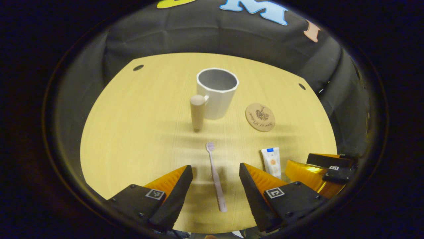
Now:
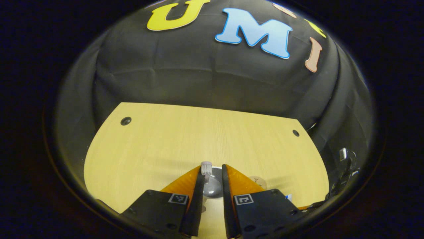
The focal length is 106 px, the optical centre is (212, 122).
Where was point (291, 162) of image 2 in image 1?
[295, 106]
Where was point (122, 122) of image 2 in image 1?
[137, 71]
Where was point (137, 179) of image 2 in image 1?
[145, 103]
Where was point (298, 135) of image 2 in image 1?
[304, 89]
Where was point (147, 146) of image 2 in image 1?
[159, 80]
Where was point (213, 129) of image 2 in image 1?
[219, 67]
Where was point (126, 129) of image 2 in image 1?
[140, 74]
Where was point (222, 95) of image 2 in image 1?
[228, 45]
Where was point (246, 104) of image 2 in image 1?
[251, 54]
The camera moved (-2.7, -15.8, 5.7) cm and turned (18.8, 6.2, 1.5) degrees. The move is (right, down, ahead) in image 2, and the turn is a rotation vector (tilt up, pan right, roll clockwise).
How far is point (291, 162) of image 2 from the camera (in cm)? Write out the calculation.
Match in image 1: (295, 106)
Lens distortion: too large to triangulate
Depth by eye ≈ 32.8 cm
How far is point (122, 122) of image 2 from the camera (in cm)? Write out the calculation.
Match in image 1: (137, 71)
Lens distortion: too large to triangulate
Depth by eye ≈ 36.3 cm
